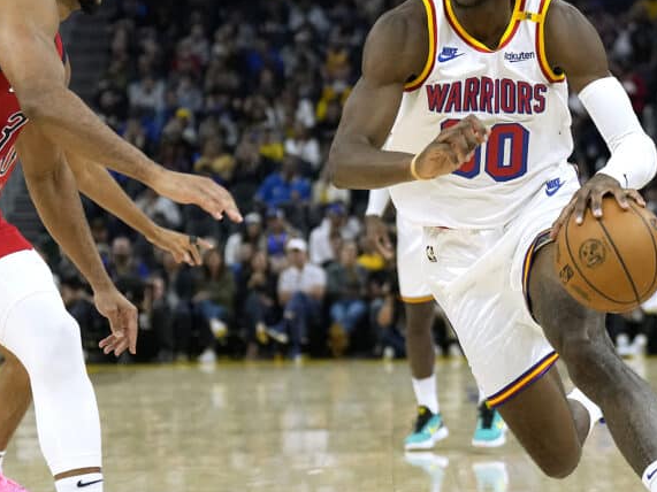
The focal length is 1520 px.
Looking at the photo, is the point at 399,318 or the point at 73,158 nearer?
the point at 73,158

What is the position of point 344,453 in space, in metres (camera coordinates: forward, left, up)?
(7.91, -0.08, -1.08)

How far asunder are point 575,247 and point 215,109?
52.8ft

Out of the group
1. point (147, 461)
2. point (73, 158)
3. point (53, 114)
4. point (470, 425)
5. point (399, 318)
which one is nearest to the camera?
point (53, 114)

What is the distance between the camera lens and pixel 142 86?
68.0ft

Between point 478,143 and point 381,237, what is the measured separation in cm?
362

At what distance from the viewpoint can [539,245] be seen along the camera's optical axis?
186 inches

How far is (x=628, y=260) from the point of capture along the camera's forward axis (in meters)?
4.17

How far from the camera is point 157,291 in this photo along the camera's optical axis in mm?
15756

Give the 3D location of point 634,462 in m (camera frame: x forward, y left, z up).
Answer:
(4.24, -0.85, -0.60)

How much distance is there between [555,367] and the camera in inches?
204

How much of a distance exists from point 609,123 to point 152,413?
19.7 ft

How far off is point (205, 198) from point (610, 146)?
182 centimetres

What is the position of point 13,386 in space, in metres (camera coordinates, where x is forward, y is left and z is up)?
(6.02, 1.26, -0.56)

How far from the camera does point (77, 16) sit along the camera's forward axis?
78.1 feet

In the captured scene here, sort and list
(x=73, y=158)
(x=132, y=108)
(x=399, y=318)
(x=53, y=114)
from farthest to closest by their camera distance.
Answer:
(x=132, y=108) → (x=399, y=318) → (x=73, y=158) → (x=53, y=114)

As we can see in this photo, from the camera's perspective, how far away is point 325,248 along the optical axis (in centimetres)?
1638

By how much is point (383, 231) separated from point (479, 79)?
273cm

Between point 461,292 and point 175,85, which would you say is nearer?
point 461,292

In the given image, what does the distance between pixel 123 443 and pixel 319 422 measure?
1454 millimetres

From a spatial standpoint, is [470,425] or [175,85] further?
[175,85]

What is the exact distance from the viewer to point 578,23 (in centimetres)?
503

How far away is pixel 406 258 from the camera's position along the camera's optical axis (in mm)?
7663
